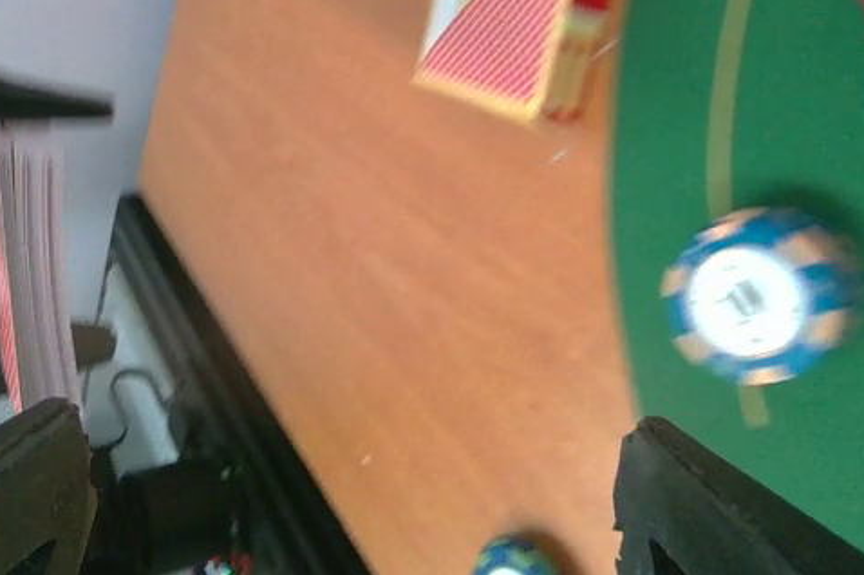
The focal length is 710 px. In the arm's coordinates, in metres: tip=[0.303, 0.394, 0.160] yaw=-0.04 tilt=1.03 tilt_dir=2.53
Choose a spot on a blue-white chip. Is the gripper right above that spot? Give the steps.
Blue-white chip: at (761, 293)
Spot straight below the gripper: (787, 353)
Error right in the picture ≈ -0.006 m
Error up in the picture ≈ 0.014 m
Picture right, in the arm's axes = (cos(yaw), sin(yaw)) = (cos(-0.04), sin(-0.04)) = (0.999, -0.040)
Picture up, in the arm's axes = (-sin(yaw), cos(yaw)) = (0.040, 0.999)
Move = error right × picture right + error up × picture up = -0.006 × (0.999, -0.040) + 0.014 × (0.040, 0.999) = (-0.005, 0.014) m
Target = tip + move = (0.303, 0.394) + (-0.005, 0.014) = (0.298, 0.408) m
Distance to move = √((-0.005)² + 0.014²) = 0.015 m
Lined up (within 0.02 m)? 0.015 < 0.02, so yes
